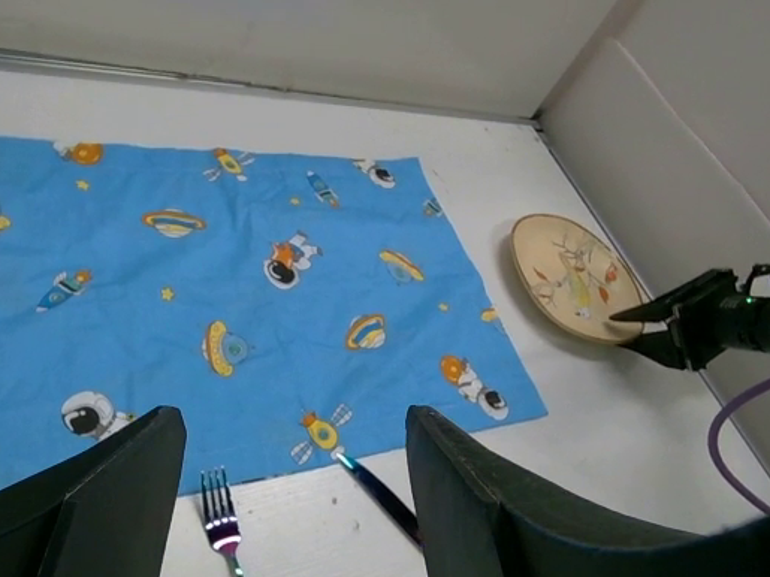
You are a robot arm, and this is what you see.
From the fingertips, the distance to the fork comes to 29.8 cm.
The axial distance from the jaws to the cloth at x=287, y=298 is 30.7 cm.
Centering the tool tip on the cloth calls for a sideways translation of 1.7 cm left.
